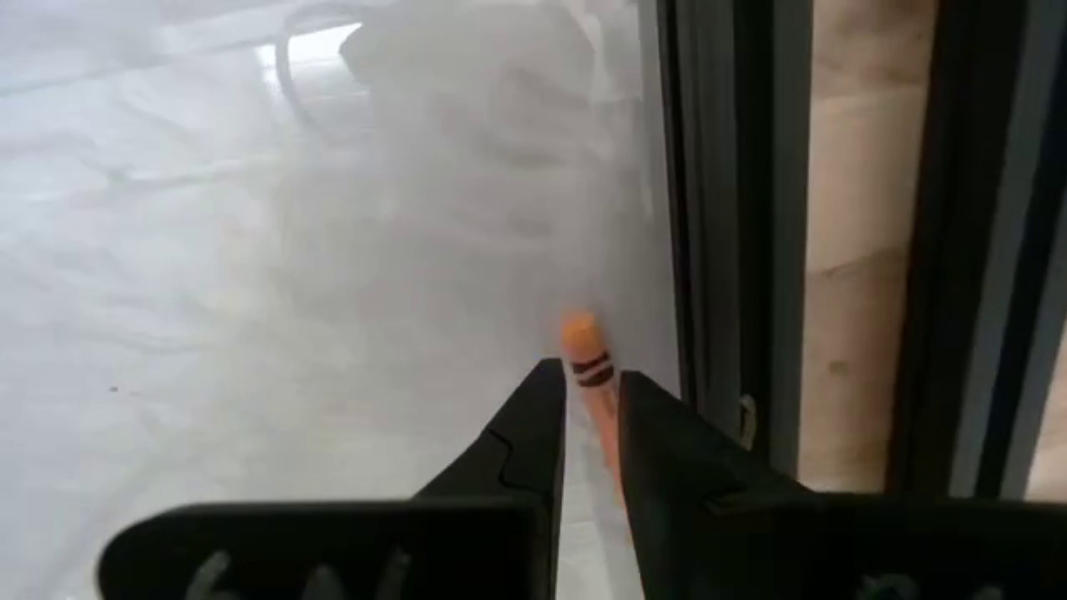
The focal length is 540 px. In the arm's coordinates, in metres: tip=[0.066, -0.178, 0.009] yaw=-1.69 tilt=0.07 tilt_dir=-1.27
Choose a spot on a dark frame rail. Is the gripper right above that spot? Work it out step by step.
Dark frame rail: at (732, 250)
Spot straight below the gripper: (582, 364)
Error right in the image ≈ 0.027 m
Error up in the image ≈ 0.028 m
Image right, in the arm's axes = (cos(yaw), sin(yaw)) = (cos(-1.69), sin(-1.69)) = (-0.119, -0.993)
Image up, in the arm's axes = (-sin(yaw), cos(yaw)) = (0.993, -0.119)
Move = error right · image right + error up · image up = 0.027 · (-0.119, -0.993) + 0.028 · (0.993, -0.119) = (0.025, -0.030) m
New position = tip + move = (0.066, -0.178) + (0.025, -0.030) = (0.091, -0.208) m
Distance to move = √(0.025² + (-0.030)²) = 0.039 m
Lined up (within 0.02 m)? 0.039 ≥ 0.02, so no
